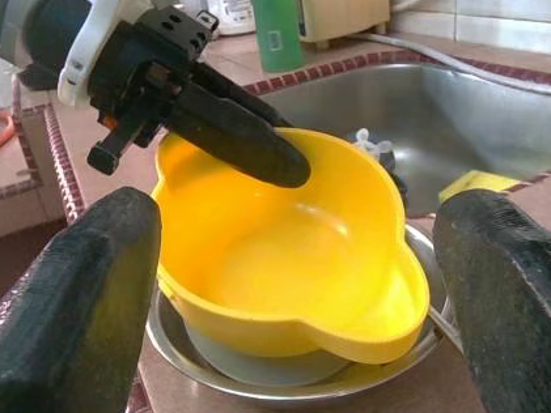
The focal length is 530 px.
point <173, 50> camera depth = 9.0 in
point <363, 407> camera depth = 8.6 in
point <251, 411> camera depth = 8.9 in
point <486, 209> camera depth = 3.5 in
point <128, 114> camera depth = 9.0 in
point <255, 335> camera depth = 8.0 in
